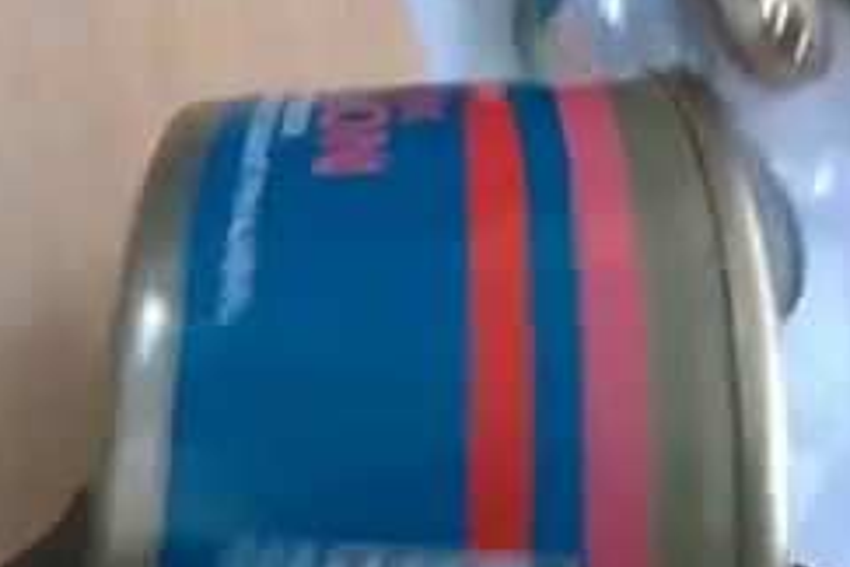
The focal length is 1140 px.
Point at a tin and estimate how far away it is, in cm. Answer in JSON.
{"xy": [445, 474], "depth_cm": 7.4}
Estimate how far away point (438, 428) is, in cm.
7.5
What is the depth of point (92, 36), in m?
0.142
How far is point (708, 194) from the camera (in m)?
0.080
